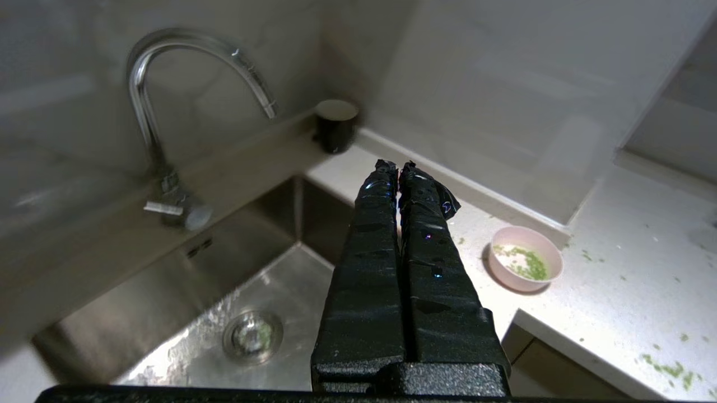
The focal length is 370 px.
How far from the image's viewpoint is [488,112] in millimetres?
663

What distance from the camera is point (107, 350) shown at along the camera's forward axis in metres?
0.594

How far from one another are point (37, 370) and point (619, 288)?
883 millimetres

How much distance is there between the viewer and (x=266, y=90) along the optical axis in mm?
518

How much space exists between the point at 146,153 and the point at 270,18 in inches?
12.94

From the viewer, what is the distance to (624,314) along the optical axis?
607mm

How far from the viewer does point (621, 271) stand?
68.0 cm

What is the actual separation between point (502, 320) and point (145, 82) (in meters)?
0.647

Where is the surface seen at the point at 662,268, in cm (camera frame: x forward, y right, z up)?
(69.8, 58.0, -11.7)

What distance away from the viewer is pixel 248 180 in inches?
29.18

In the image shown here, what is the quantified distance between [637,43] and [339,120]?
0.507m

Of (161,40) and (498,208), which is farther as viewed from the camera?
(498,208)

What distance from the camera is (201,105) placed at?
0.649 m

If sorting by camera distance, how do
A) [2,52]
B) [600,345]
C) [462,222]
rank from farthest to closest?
[462,222] > [600,345] > [2,52]

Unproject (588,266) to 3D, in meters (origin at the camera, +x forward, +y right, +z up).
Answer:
(0.679, 0.426, -0.111)

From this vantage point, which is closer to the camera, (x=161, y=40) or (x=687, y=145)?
(x=161, y=40)

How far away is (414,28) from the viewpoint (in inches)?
26.45

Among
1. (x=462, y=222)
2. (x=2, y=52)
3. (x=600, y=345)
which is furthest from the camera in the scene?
(x=462, y=222)

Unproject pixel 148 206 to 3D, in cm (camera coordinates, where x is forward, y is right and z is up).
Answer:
(61.5, -36.1, 0.2)

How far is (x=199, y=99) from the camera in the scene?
64.1 cm

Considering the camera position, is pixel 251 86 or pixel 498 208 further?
pixel 498 208

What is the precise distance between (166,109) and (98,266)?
27.0 centimetres

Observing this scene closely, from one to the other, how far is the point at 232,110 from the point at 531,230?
0.608m
